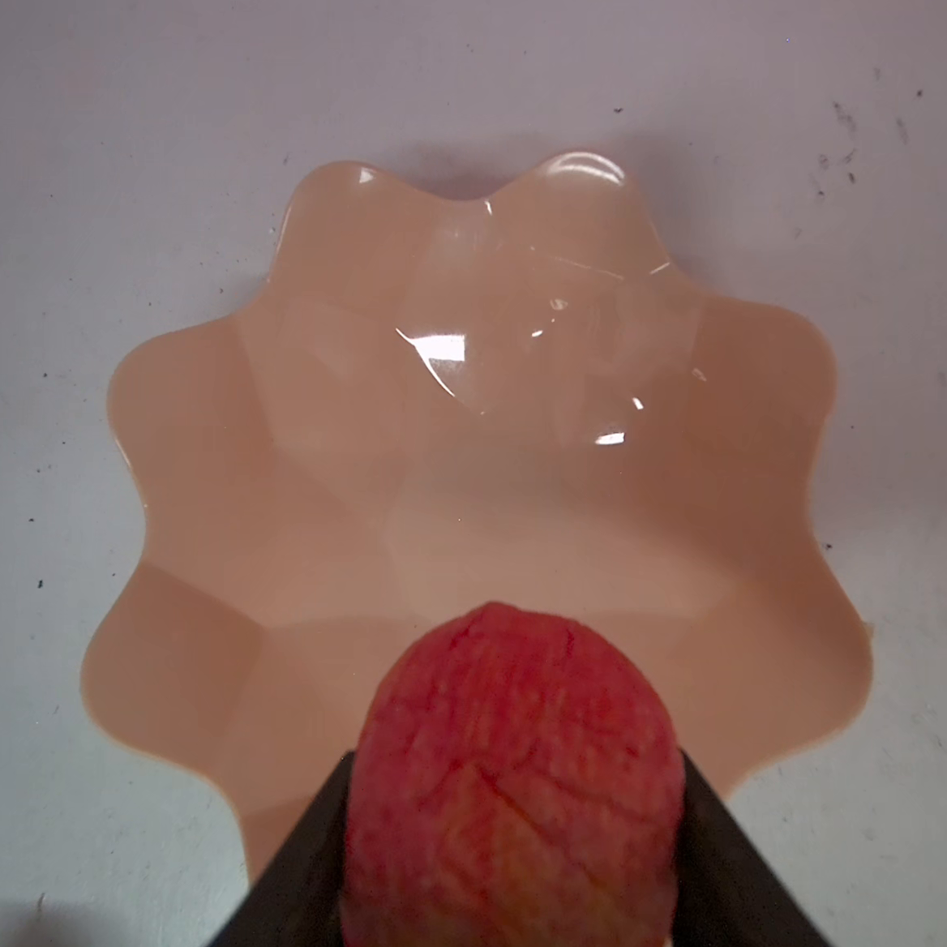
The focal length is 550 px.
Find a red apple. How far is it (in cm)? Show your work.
Location: (516, 773)
Edge pixels: (351, 780), (683, 780)
Size in the image = 683 − 351 = 332 px
Real size ≈ 4.5 cm
Distance = focal length × real size / size in the image = 550 × 4.5 / 332 = 7.5 cm
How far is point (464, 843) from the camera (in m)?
0.066
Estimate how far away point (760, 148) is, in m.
0.262
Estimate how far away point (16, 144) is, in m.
0.283
